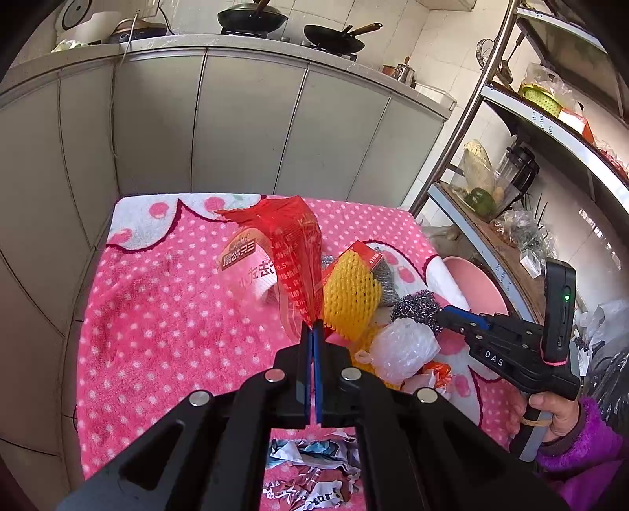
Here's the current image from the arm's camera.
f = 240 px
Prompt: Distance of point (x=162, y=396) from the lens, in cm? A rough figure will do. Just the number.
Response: 15

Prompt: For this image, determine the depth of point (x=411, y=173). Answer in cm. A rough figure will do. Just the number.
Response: 122

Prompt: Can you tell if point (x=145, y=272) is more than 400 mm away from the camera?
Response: no

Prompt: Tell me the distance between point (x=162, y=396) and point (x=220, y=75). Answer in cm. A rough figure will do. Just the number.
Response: 97

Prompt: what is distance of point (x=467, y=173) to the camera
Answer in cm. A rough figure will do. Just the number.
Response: 60

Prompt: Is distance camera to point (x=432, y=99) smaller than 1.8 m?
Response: yes

